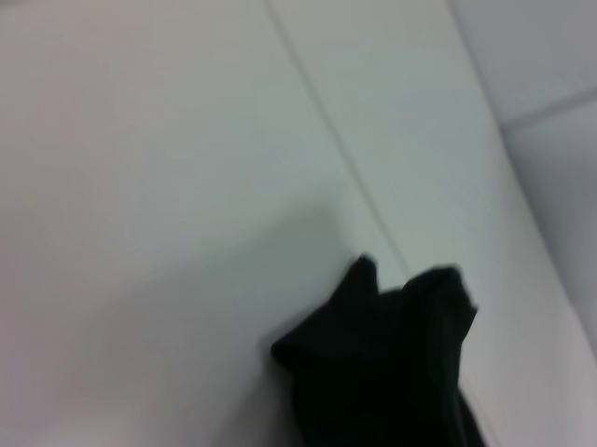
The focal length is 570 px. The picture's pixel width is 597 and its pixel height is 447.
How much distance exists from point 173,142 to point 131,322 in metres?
0.082

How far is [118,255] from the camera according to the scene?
19.7 centimetres

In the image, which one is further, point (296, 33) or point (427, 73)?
point (427, 73)

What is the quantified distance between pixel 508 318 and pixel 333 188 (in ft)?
1.177

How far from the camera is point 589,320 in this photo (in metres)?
1.020

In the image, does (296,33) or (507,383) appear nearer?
(296,33)

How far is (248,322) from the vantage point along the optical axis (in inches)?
9.65

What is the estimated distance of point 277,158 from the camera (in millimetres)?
307

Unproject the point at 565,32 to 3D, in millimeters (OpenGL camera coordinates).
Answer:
(395, 282, -829)

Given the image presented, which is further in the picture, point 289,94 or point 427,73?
point 427,73

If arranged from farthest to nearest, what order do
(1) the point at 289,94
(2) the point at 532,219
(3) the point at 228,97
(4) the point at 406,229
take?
(2) the point at 532,219 > (4) the point at 406,229 > (1) the point at 289,94 > (3) the point at 228,97

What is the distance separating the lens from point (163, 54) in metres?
0.251

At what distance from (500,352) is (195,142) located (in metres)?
0.419

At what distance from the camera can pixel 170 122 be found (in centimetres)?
24.1

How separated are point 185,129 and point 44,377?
0.401 feet

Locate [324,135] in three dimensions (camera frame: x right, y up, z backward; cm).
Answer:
(2.1, 5.9, -36.5)

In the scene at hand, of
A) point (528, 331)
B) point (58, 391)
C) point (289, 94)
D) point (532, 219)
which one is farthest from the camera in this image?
point (532, 219)

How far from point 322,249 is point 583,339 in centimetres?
86.8

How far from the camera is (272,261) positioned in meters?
0.274

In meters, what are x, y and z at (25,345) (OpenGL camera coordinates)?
(-0.075, -0.033, -0.161)

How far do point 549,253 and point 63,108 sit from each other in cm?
94.7

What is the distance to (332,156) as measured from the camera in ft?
1.196

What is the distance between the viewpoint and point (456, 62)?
0.784 meters
